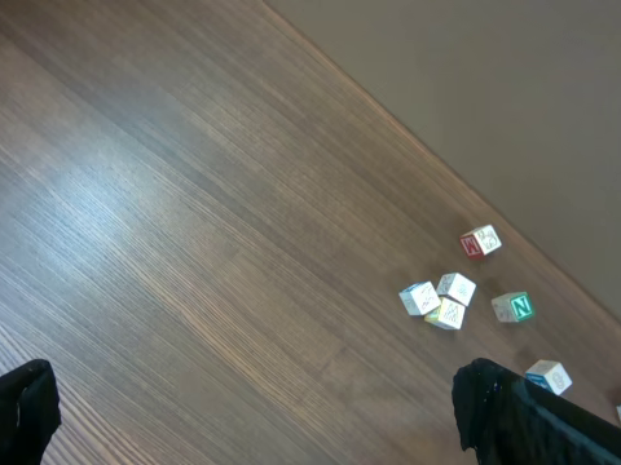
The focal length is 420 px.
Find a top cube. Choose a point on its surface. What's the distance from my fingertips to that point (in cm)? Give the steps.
Where the fingertips would meet: at (260, 382), depth ≈ 9.5 cm
Top cube: at (479, 240), depth ≈ 52.6 cm
Forward = object depth - fingertip depth = 52.6 - 9.5 = 43.1 cm
Right of the fingertips ≈ 27.1 cm
Down from the fingertips ≈ -2.5 cm
Distance = √(forward² + right² + down²) = √(43.1² + 27.1² + (-2.5)²) = 51.0 cm
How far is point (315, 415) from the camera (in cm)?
46.5
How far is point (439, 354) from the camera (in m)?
0.511
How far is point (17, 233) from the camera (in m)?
0.443
